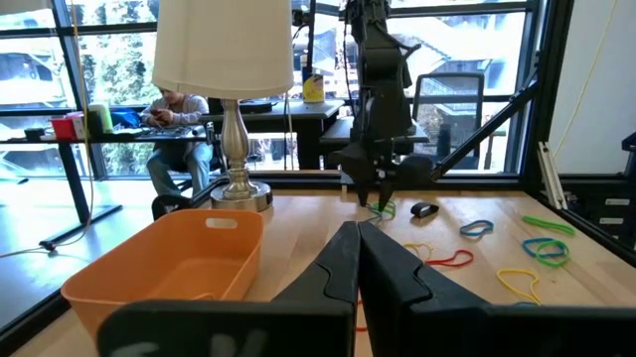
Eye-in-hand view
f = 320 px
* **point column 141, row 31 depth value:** 2.9 meters
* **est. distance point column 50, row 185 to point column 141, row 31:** 2.1 meters
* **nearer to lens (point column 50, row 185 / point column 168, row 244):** point column 168, row 244
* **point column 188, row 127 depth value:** 2.4 meters
